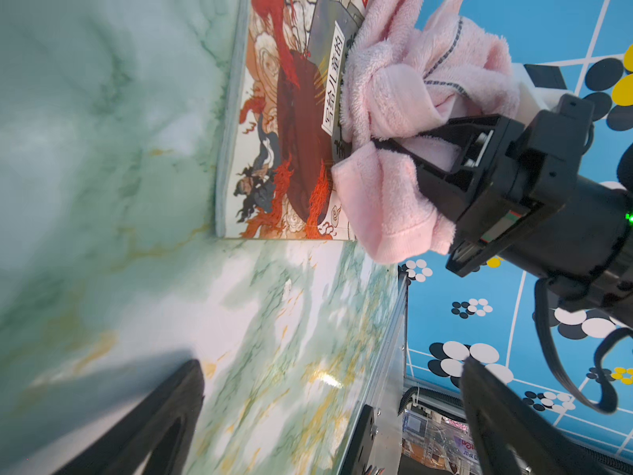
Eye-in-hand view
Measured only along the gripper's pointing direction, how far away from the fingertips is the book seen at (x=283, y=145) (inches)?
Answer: It's 2.3 in.
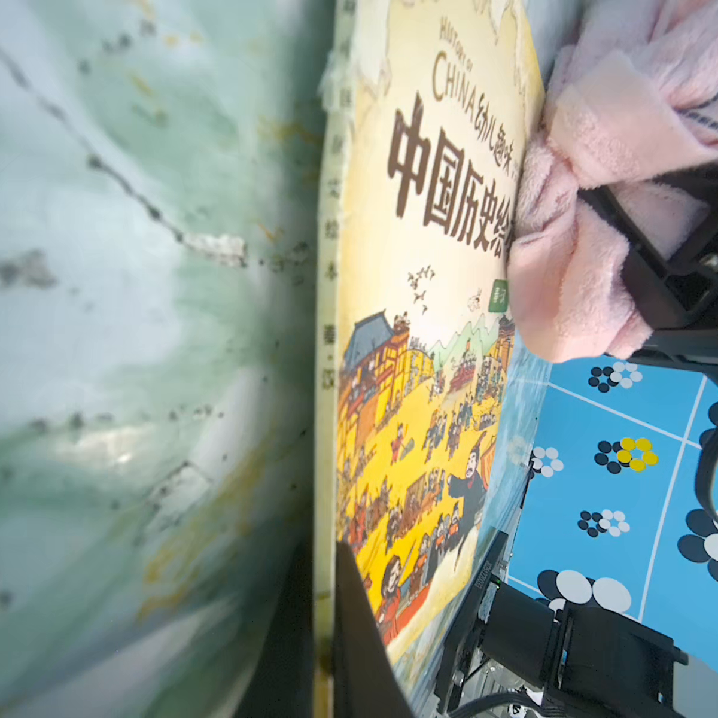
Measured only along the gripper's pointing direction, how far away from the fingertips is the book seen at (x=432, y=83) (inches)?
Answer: It's 1.7 in.
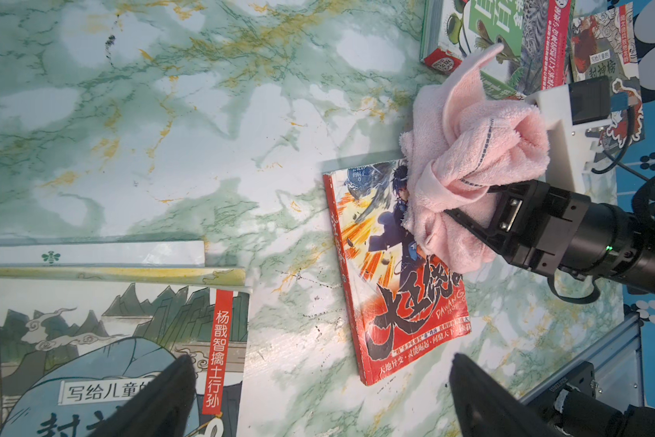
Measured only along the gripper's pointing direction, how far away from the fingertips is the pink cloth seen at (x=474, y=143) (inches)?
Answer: It's 6.0 in.
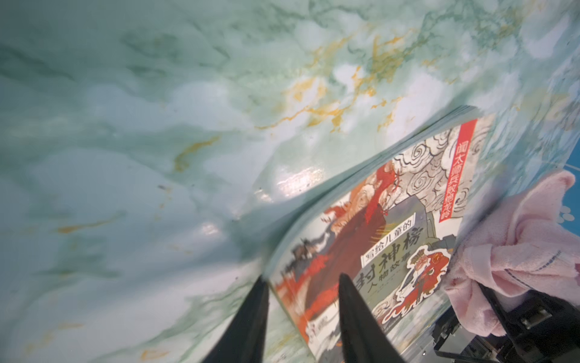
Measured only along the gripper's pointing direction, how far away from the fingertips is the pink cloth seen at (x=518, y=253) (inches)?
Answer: It's 3.3 in.
